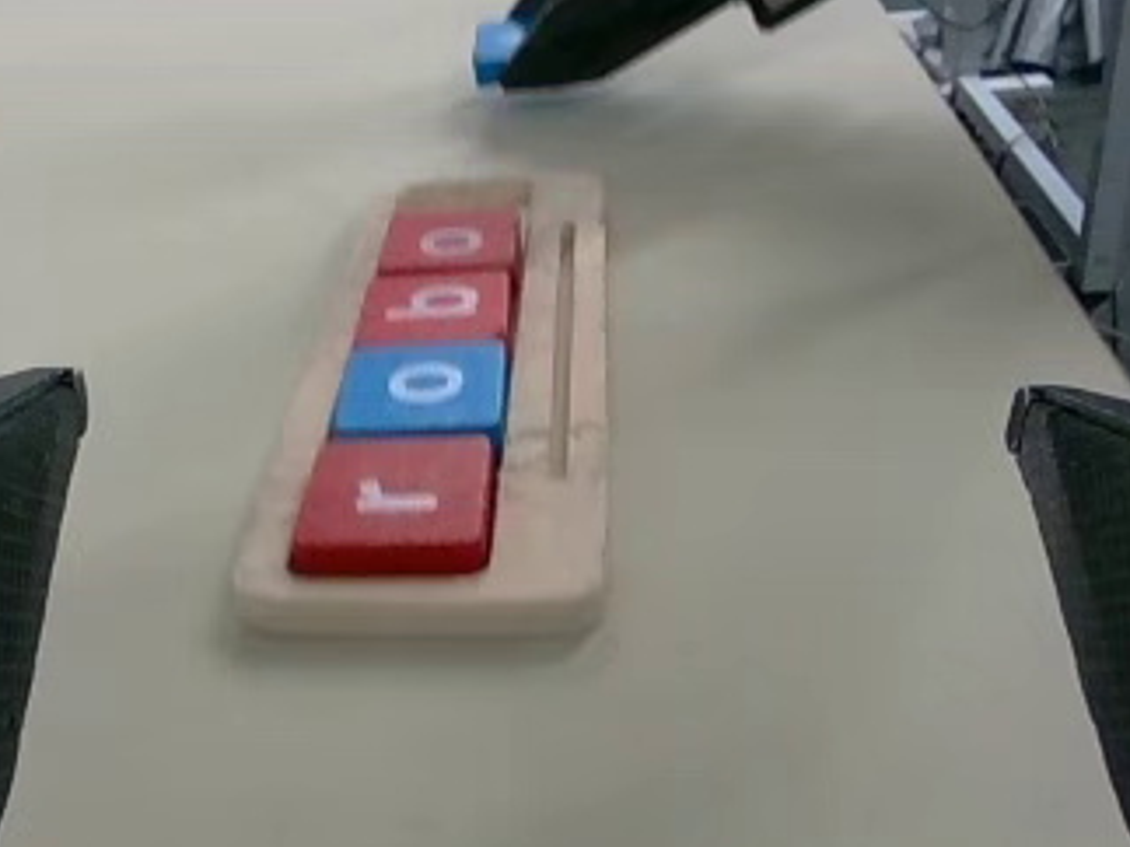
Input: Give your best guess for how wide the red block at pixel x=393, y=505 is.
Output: It's about 0.029 m across.
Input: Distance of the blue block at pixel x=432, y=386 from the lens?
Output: The blue block at pixel x=432, y=386 sits about 0.240 m away.
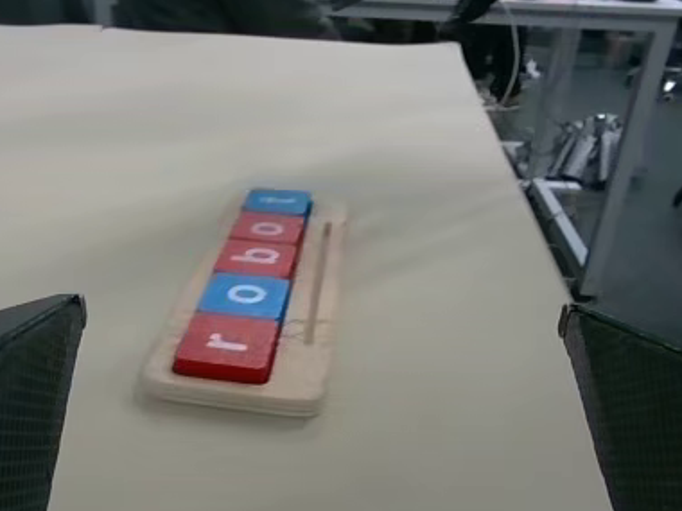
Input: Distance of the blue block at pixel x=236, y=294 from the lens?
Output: The blue block at pixel x=236, y=294 sits about 0.251 m away.
